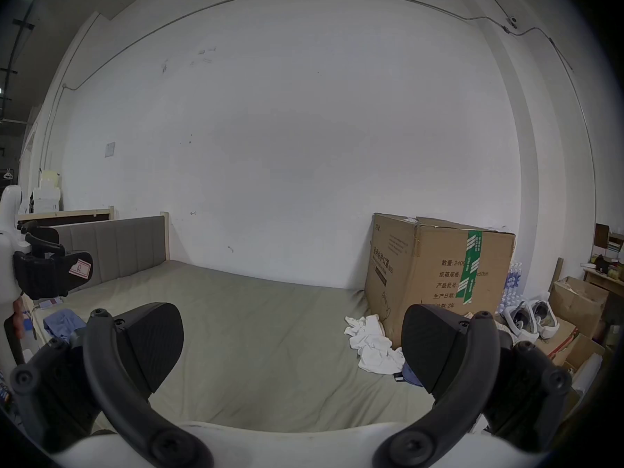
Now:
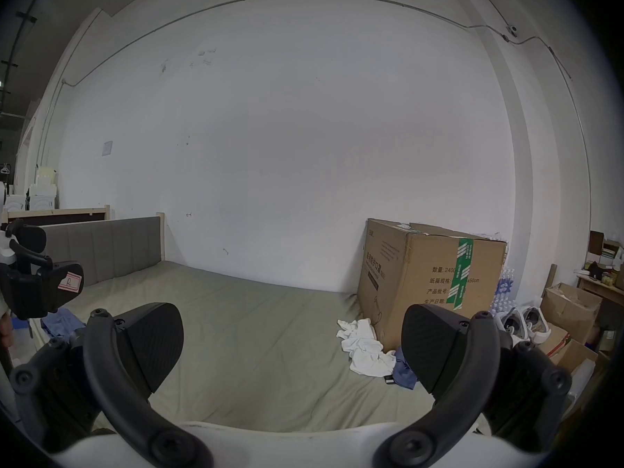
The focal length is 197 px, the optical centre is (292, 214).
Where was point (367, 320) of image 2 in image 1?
[376, 316]
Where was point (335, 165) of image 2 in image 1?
[340, 159]
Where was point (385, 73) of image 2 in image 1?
[388, 66]
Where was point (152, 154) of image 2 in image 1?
[154, 154]
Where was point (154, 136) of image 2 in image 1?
[156, 135]
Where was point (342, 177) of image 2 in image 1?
[347, 171]
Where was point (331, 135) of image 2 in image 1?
[335, 130]
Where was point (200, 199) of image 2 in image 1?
[204, 197]
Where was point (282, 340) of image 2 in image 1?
[289, 338]
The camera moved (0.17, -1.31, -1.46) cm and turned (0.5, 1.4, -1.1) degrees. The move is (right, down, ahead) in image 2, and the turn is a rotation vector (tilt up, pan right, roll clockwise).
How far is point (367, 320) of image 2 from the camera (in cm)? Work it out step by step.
Same point in image 1: (376, 316)
Lens distortion: too large to triangulate
Depth by eye ≈ 74.1 cm
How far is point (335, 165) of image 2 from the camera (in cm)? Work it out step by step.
Same point in image 1: (340, 159)
Lens distortion: small
With the camera's turn undone = (340, 159) rotated by (-0.5, -1.4, 1.1) degrees = (336, 162)
Parallax in y = 162 − 165 = -3 px, too small to triangulate
Depth by eye ≈ 119.3 cm
